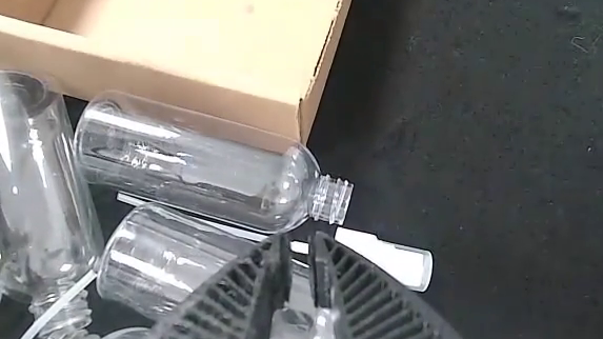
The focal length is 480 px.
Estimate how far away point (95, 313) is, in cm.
20.1
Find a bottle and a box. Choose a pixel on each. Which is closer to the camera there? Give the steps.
Bottle: at (181, 158), depth ≈ 17.9 cm
Box: at (214, 24), depth ≈ 25.3 cm
Comparison: 17.9 < 25.3
Closer to the camera: bottle
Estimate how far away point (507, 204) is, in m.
0.223
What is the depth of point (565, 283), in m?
0.211
